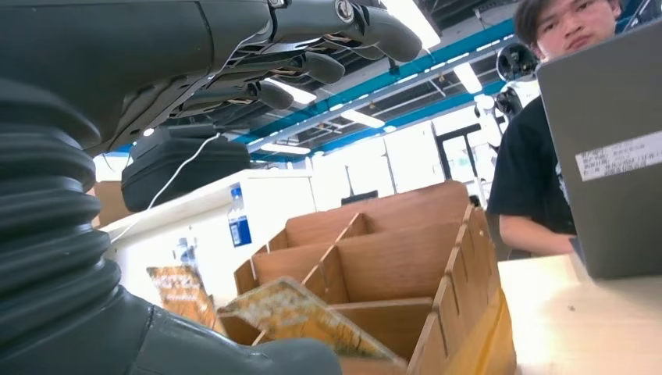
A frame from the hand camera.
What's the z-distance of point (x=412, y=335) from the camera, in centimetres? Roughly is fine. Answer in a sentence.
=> The z-distance from the camera to point (x=412, y=335) is 16 centimeters.
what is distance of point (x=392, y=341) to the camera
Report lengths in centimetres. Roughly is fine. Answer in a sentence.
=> The estimated depth of point (x=392, y=341) from the camera is 17 centimeters.
